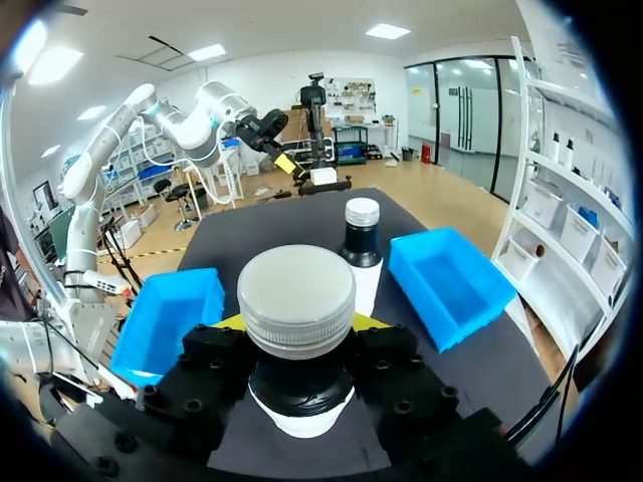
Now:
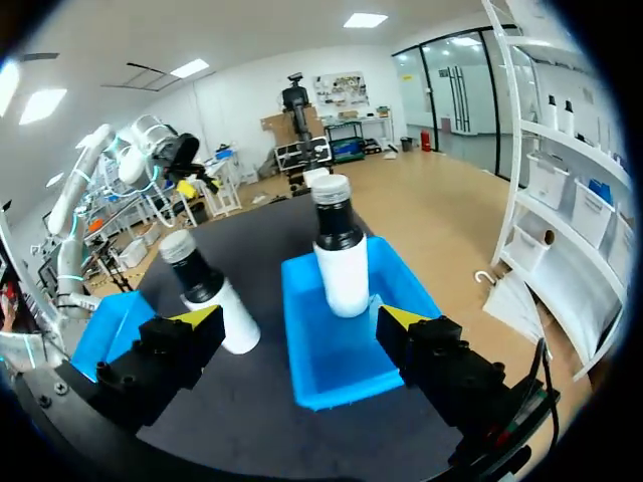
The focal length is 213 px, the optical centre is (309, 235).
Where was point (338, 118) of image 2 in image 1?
[344, 121]
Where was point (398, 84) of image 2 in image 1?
[406, 96]
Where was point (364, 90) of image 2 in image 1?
[372, 98]
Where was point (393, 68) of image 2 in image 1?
[403, 80]
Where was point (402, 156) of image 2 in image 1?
[402, 165]
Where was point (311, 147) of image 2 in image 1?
[323, 146]
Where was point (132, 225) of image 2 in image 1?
[126, 205]
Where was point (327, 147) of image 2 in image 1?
[331, 148]
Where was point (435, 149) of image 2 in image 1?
[434, 162]
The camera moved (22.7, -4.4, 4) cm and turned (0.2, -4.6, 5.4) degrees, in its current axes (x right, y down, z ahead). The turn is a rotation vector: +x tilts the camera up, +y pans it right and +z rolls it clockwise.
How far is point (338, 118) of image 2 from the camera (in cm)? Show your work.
In image 1: (344, 121)
Lens distortion: too large to triangulate
Depth ~ 388.5 cm
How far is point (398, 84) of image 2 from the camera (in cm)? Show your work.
In image 1: (406, 96)
Lens distortion: too large to triangulate
Depth ~ 356.9 cm
